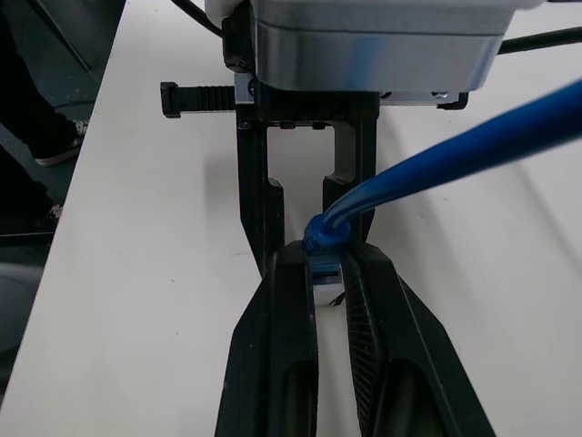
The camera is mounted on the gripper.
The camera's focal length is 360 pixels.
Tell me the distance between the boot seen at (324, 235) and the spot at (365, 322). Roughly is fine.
1 in
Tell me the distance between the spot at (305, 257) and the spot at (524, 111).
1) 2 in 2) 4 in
1
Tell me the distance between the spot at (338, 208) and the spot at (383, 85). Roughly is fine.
1 in
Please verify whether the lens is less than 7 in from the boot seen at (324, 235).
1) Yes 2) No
1
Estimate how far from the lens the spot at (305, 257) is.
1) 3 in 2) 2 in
1
